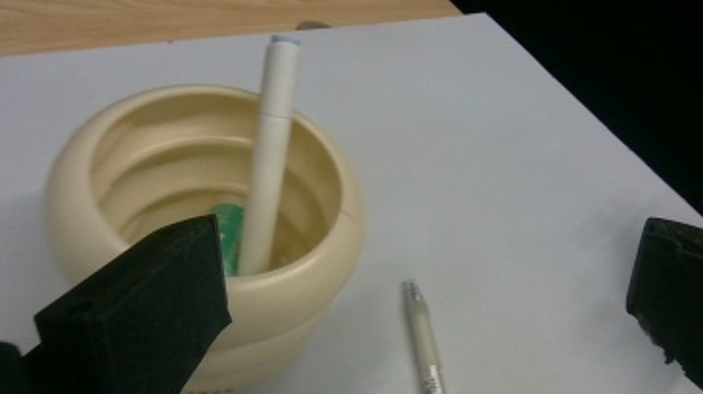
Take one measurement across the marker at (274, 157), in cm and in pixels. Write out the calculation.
Real size ≈ 1.2 cm
Edges: (254, 154), (286, 159)
Size in pixels = √((286 − 254)² + (159 − 154)²) = 32 px
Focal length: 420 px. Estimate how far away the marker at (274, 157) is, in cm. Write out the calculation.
Distance = focal length × real size ÷ size in pixels = 420 × 1.2 ÷ 32 = 15.8 cm
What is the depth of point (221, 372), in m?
0.148
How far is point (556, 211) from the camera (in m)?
0.358
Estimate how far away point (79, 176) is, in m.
0.118
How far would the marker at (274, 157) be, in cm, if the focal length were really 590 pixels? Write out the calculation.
Distance = focal length × real size ÷ size in pixels = 590 × 1.2 ÷ 32 = 22.1 cm
